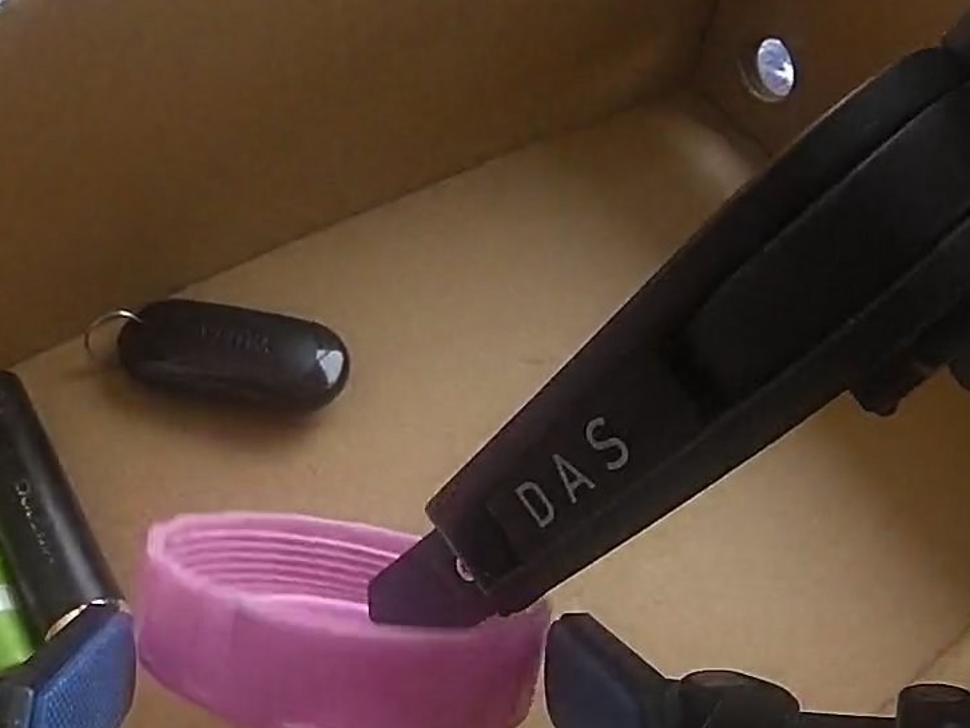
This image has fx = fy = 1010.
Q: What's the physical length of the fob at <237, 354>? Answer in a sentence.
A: The physical length of the fob at <237, 354> comes to roughly 6.3 centimeters.
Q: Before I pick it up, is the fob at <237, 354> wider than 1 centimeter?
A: yes
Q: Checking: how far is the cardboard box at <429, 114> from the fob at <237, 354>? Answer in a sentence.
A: Between the cardboard box at <429, 114> and the fob at <237, 354>, the distance is 9.4 centimeters.
